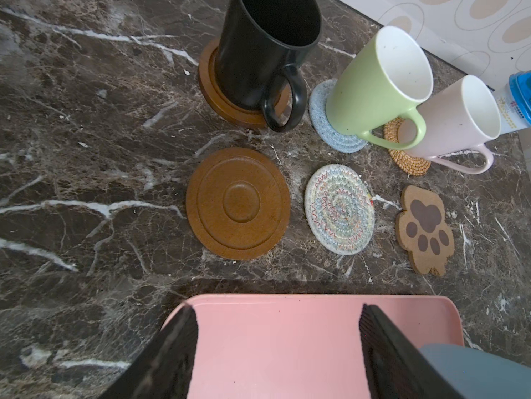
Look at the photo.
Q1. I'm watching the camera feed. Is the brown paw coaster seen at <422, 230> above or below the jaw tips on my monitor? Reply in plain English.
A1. In the photo, the brown paw coaster seen at <422, 230> is above the jaw tips.

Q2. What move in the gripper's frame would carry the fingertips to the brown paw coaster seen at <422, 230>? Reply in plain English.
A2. The gripper should go 21.2cm right, 12.7cm down and 22.3cm forward.

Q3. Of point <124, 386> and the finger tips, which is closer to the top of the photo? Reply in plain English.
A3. The finger tips are nearer the top of the photo than point <124, 386>.

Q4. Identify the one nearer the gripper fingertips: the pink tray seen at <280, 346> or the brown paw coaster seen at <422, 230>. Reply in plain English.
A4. The pink tray — that one's closer.

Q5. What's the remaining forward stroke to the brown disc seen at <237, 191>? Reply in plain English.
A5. Estimated 15.7cm.

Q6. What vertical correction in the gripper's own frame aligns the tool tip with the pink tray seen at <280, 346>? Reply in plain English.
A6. The up/down offset of the pink tray seen at <280, 346> from the tool axis, in the tool frame, is 15.0cm down.

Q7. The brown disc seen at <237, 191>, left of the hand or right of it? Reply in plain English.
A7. My answer: left.

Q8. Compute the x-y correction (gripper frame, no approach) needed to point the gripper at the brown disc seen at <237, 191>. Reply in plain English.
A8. The alignment correction needed for the brown disc seen at <237, 191> in the gripper frame is 4.2cm left and 3.0cm down.

